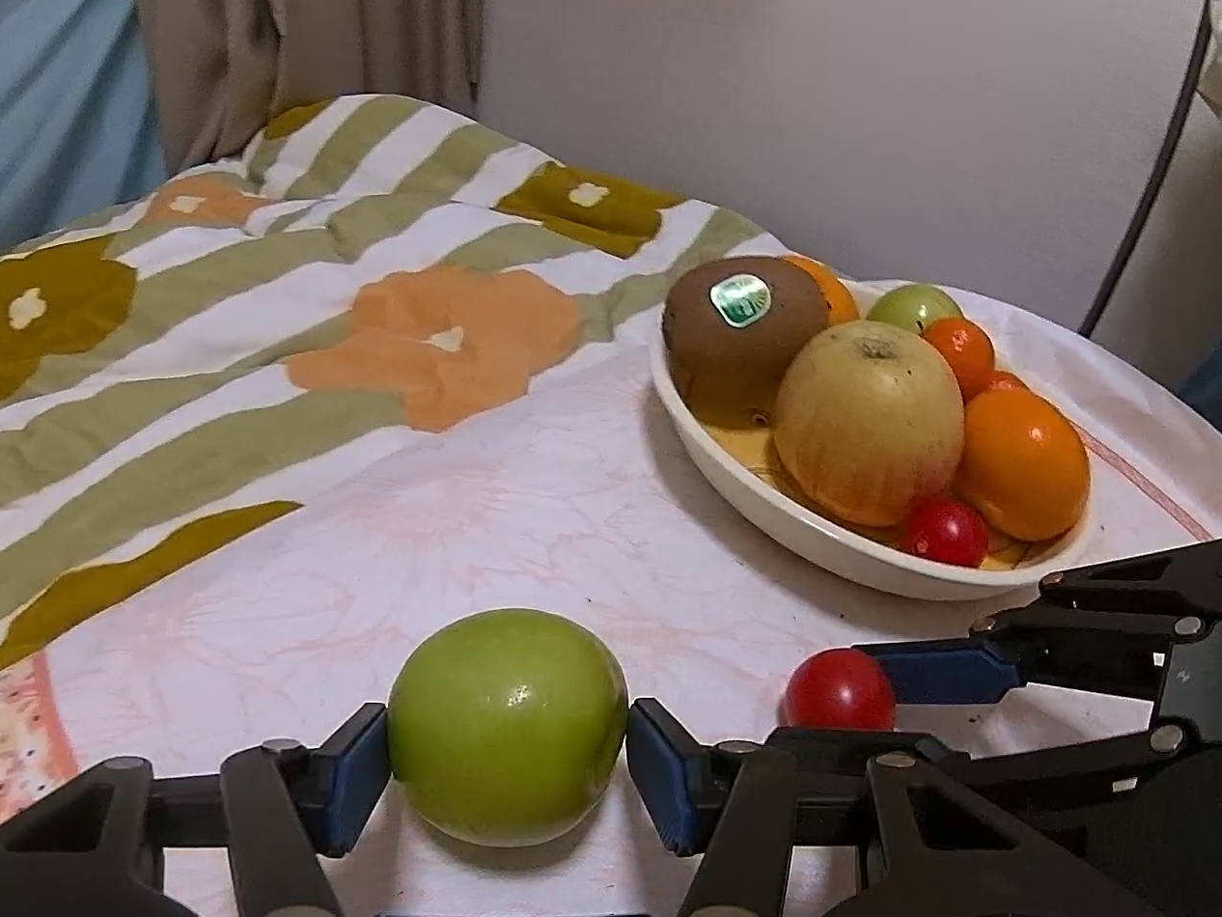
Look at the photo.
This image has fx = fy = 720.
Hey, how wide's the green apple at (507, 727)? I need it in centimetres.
4.8
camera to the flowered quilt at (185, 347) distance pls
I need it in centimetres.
61.2
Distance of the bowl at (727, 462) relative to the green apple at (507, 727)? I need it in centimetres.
12.6
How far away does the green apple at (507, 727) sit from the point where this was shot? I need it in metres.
0.129
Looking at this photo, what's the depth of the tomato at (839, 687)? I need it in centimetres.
17.2
